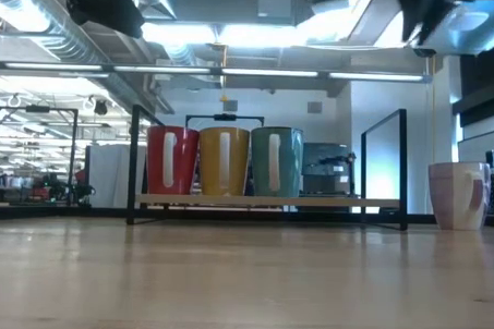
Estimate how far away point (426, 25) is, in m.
0.578
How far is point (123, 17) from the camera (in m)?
0.373
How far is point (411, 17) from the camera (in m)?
0.544
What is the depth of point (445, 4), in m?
0.554
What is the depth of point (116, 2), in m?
0.367
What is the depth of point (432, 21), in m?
0.571
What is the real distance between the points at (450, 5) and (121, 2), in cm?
48.1
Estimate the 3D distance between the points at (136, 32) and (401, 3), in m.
0.401
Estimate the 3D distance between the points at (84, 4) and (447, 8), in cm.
51.6
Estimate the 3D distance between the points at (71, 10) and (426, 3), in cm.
48.6
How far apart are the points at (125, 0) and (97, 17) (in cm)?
5.2
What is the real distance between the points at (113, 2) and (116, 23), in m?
0.040
